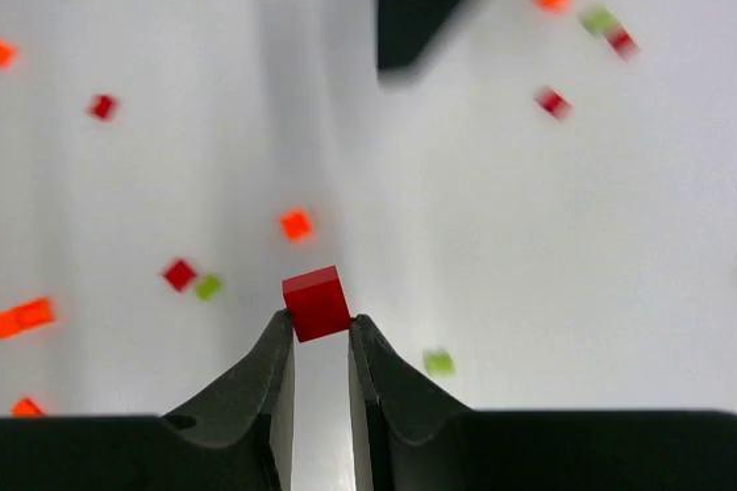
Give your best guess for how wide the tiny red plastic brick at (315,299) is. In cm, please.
1.5 cm

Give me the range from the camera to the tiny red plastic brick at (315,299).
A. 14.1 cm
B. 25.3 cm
A.

